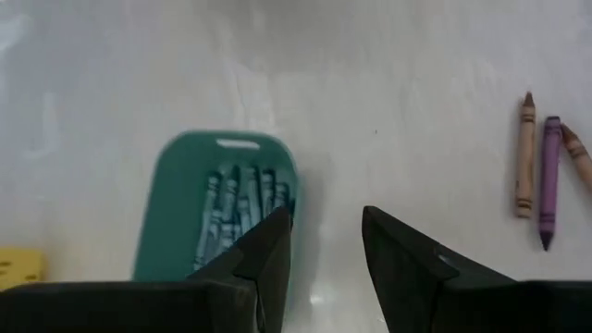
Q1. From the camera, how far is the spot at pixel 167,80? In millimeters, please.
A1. 315 millimeters

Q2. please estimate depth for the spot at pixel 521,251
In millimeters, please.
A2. 201 millimeters

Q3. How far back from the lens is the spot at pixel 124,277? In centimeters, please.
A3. 27.1 centimeters

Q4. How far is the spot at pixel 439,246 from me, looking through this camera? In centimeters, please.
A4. 7.3 centimeters

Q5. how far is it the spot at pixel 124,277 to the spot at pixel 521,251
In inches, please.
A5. 12.6 inches

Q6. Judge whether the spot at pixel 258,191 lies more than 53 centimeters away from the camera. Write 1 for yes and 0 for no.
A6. 0

